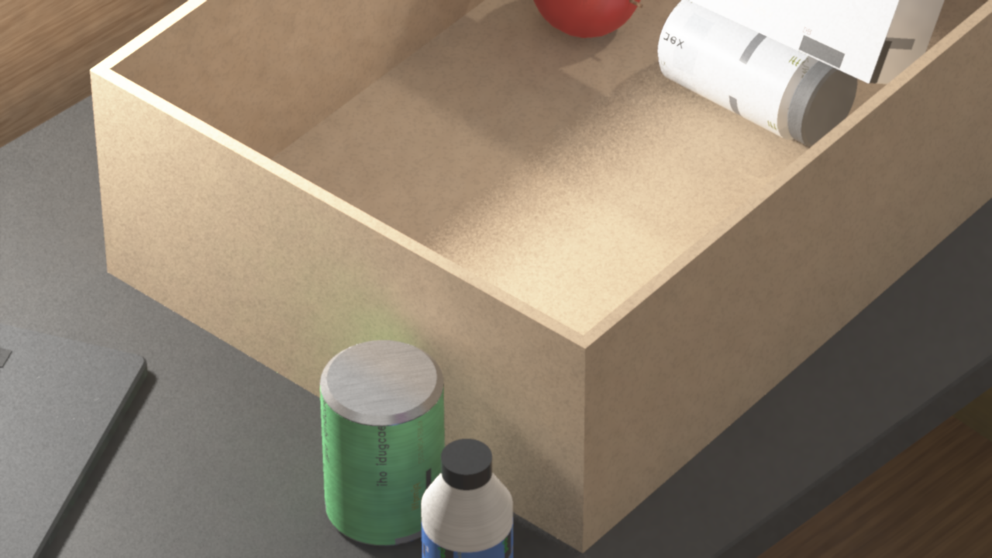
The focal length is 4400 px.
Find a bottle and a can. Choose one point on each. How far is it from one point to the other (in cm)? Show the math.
Bottle: at (466, 507), depth ≈ 255.6 cm
Can: at (380, 439), depth ≈ 261.4 cm
Gap across the image ≈ 6.3 cm
Depth gap = 261.4 - 255.6 = 5.8 cm
Straight-line distance = √(gap across the image² + depth gap²) = √(6.3² + 5.8²) = 8.6 cm
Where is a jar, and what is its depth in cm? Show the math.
Position in the image: (754, 74)
Edge pixels: (736, 112), (771, 38)
Size in the image = √((771 - 736)² + (112 - 38)²) = 82 px
Real size ≈ 5.6 cm
Depth = focal length × real size / size in the image = 4400 × 5.6 / 82 = 300.5 cm
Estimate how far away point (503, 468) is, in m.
2.683
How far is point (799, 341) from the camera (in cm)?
278.3
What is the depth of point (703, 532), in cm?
268.7
